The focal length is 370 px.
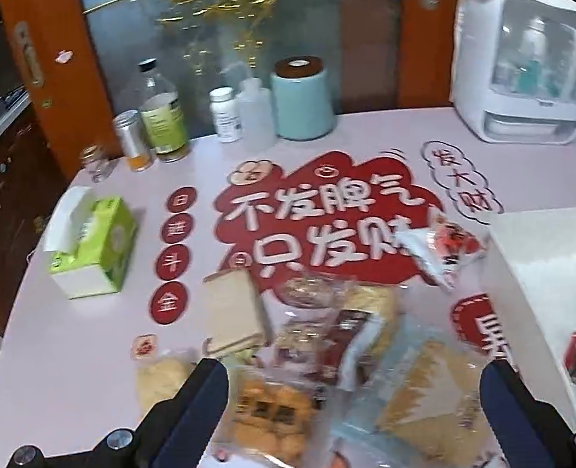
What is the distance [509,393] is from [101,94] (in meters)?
0.79

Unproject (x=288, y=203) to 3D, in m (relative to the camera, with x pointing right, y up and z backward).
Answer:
(0.000, 0.044, -0.547)

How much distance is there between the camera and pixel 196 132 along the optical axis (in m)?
0.76

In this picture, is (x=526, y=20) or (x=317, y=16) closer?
(x=526, y=20)

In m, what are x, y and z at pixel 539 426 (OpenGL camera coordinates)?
(0.058, -0.045, -0.064)

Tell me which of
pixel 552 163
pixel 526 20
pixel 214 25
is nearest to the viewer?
pixel 526 20

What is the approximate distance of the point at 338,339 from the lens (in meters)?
0.33

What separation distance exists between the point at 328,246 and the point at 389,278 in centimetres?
9.1

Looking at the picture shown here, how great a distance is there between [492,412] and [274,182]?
52.4cm

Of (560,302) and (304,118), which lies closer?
(560,302)

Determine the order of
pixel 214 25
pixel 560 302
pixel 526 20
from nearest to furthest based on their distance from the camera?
pixel 560 302, pixel 526 20, pixel 214 25

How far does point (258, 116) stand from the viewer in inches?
24.68

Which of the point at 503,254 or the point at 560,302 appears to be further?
the point at 560,302

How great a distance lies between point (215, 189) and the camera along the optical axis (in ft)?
1.96

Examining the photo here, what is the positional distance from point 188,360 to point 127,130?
447mm

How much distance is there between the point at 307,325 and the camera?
35.7cm

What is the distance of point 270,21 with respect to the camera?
0.62 metres

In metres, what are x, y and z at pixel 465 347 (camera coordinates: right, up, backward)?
(0.175, -0.112, -0.327)

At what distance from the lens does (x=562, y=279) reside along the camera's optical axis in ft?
1.24

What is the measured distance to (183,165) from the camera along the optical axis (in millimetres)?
668

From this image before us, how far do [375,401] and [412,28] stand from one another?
2.191 feet

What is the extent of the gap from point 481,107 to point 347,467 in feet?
1.92

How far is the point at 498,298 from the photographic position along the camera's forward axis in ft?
1.15
